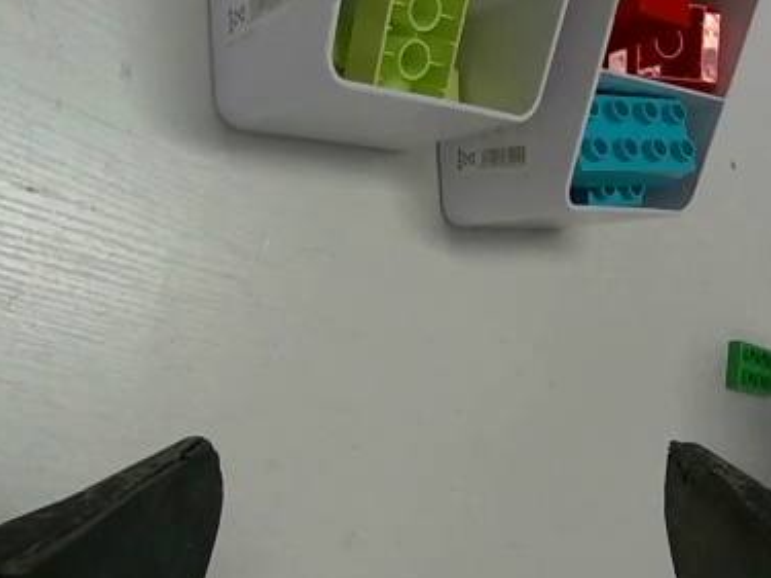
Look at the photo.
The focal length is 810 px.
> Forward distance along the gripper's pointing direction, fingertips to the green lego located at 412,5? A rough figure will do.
19 cm more.
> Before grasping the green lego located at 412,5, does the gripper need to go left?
Yes.
